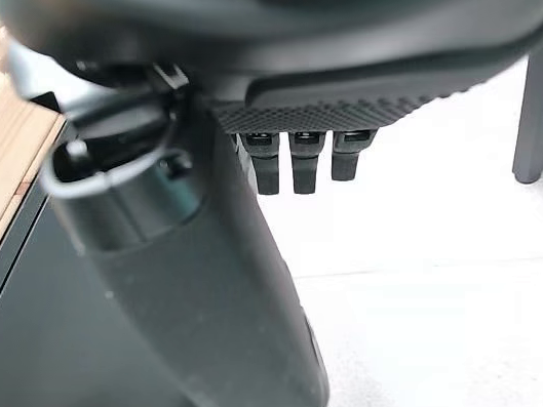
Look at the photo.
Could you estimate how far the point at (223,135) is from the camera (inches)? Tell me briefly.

Somewhere near 2.5 in.

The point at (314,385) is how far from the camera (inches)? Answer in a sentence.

That's 3.4 in.

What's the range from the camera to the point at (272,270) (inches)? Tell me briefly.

Depth: 2.8 in.

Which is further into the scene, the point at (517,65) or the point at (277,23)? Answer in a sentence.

The point at (517,65) sits farther back.

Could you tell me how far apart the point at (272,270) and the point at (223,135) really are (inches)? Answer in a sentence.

I get 1.3 in.

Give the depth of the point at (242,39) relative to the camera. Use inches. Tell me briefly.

Around 1.9 in.

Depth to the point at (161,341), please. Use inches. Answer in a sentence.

It's about 2.4 in away.

